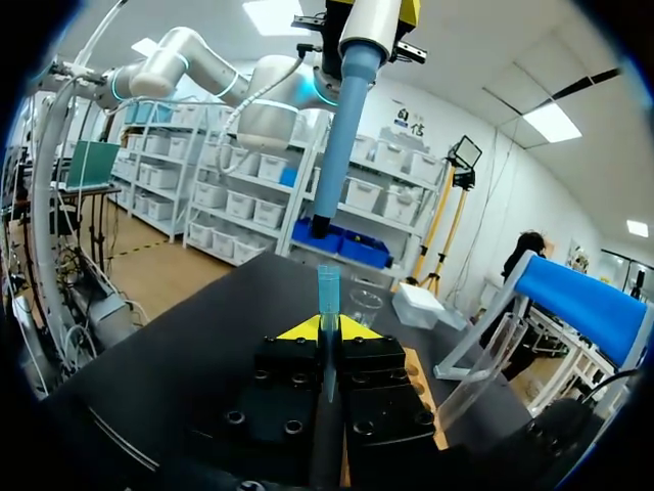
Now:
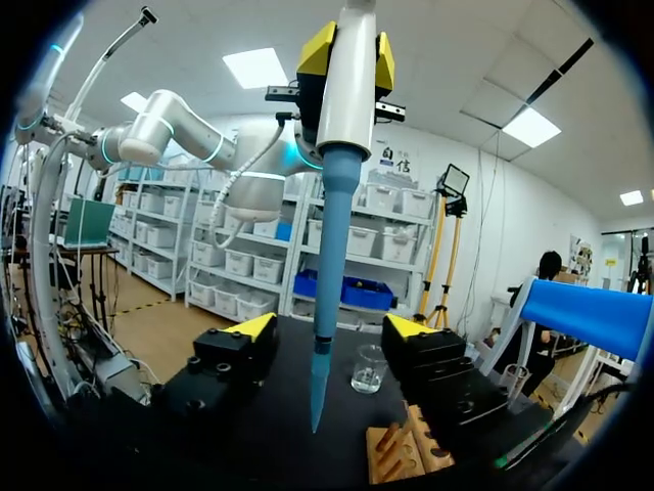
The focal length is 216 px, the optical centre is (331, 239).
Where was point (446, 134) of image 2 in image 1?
[465, 107]
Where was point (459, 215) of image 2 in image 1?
[466, 188]
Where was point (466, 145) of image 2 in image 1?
[483, 122]
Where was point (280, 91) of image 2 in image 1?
[306, 20]
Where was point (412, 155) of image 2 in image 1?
[427, 121]
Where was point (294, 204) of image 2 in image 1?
[302, 150]
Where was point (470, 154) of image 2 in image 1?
[486, 132]
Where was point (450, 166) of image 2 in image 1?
[464, 137]
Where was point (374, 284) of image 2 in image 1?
[372, 241]
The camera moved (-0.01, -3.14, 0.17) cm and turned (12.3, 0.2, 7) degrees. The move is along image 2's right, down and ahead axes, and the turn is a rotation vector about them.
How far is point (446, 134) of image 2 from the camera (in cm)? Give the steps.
In image 1: (465, 107)
Lens distortion: too large to triangulate
Depth: about 221.3 cm
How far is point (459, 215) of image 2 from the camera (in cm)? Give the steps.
In image 1: (466, 188)
Lens distortion: too large to triangulate
Depth: about 180.1 cm
